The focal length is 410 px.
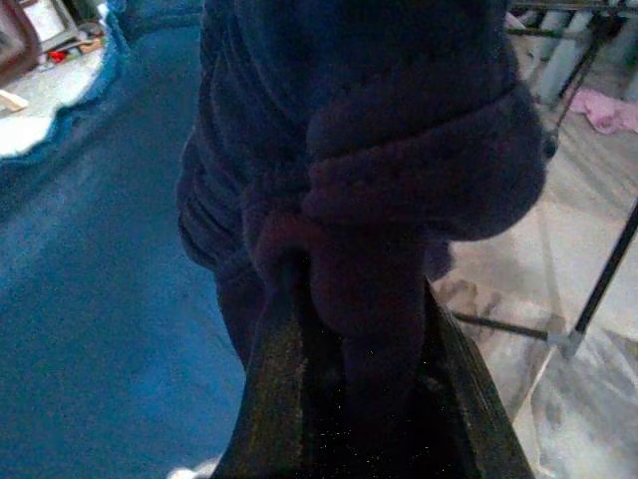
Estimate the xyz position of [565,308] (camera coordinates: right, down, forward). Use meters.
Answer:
(0.499, 0.148, 0.807)

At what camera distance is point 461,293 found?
2.788 ft

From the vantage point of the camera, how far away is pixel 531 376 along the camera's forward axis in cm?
74.4

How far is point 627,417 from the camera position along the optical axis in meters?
0.705

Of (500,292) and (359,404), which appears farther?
(500,292)

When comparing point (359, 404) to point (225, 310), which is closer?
point (359, 404)

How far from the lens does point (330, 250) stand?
2.40 inches

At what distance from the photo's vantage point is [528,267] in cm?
86.6

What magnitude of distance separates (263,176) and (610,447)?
2.853 ft

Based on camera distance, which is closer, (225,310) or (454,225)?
(454,225)

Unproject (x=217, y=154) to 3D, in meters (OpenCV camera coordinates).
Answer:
(-0.026, -0.021, 0.101)

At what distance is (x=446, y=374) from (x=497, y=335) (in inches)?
32.39

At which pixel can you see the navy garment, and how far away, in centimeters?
(398, 149), 5.8 centimeters

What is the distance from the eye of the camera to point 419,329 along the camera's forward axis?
0.063 metres

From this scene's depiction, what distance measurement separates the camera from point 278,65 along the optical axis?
66mm

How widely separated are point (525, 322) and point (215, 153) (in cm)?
84.6

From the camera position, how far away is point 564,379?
746 millimetres
